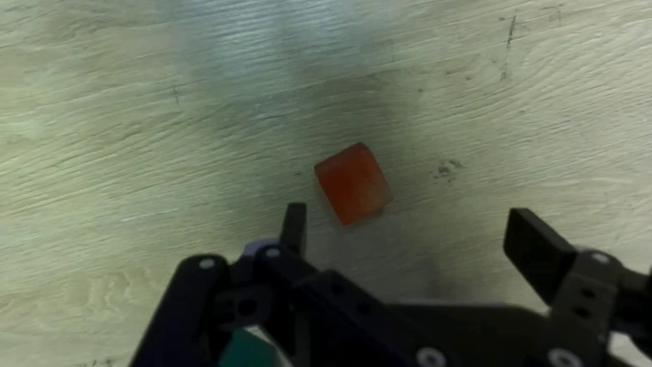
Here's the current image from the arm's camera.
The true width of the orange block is 42 millimeters.
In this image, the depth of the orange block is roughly 262 millimeters.
